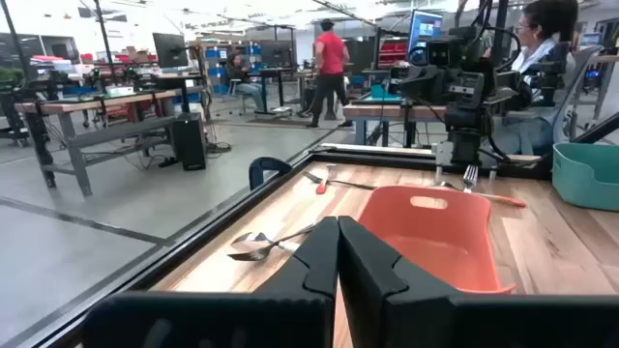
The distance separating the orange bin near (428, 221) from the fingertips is 0.355 m.
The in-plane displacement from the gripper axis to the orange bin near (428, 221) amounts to 0.150 m right and 0.149 m down.
